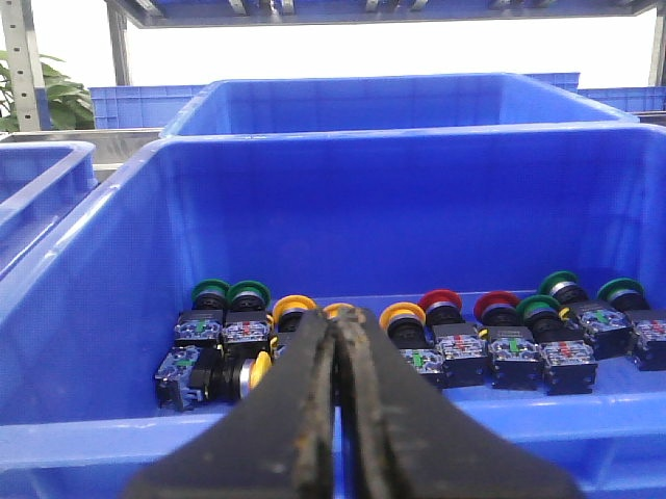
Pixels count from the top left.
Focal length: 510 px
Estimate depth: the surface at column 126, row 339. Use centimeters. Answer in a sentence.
The z-distance from the camera to the surface at column 126, row 339 is 31.5cm.
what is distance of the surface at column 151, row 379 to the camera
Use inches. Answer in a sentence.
The camera is separated from the surface at column 151, row 379 by 13.9in.
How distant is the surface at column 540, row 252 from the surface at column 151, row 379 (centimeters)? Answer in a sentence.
distance from the surface at column 151, row 379 to the surface at column 540, row 252 is roughly 34.9cm
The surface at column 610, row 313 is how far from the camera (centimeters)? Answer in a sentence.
The estimated depth of the surface at column 610, row 313 from the camera is 40.9cm.
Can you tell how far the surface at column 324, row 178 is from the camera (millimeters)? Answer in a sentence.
Looking through the camera, the surface at column 324, row 178 is about 432mm away.
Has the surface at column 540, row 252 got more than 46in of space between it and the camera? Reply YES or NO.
NO
